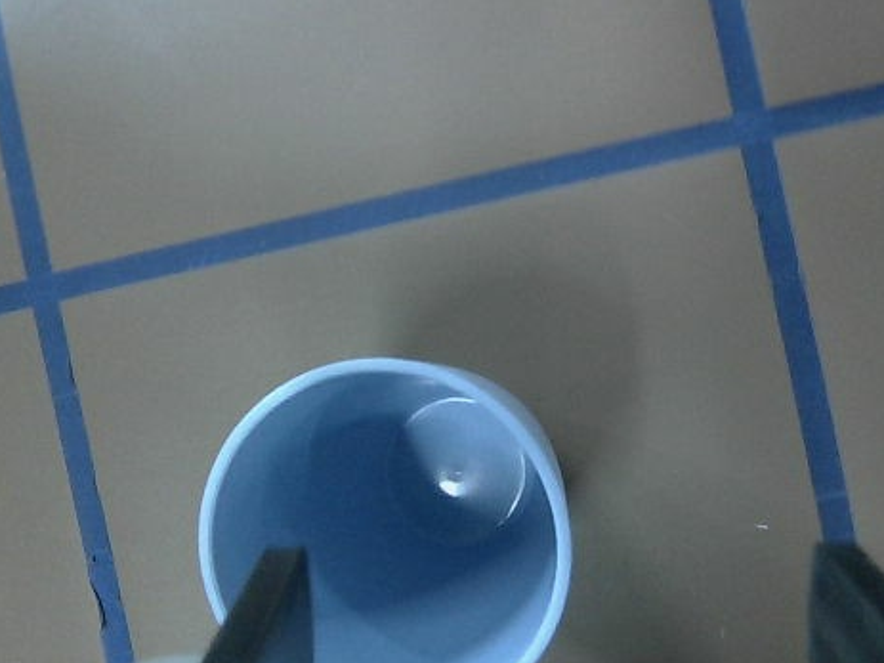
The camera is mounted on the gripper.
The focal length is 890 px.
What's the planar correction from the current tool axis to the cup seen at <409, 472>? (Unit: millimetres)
Left: 42 mm and down: 24 mm.

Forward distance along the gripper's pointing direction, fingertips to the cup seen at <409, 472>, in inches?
4.9 in.

